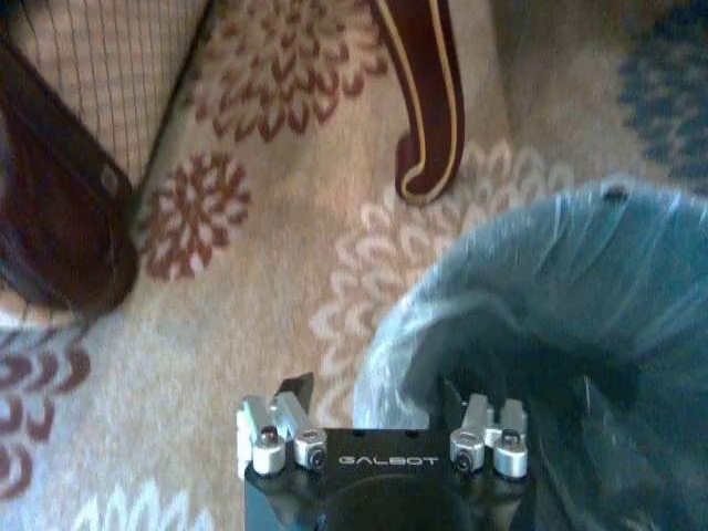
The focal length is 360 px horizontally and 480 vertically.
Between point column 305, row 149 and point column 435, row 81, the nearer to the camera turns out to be point column 435, row 81.
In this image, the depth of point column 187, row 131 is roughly 72.1 cm.
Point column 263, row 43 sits 78.8 cm from the camera.
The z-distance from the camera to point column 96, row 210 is 51.8 cm.
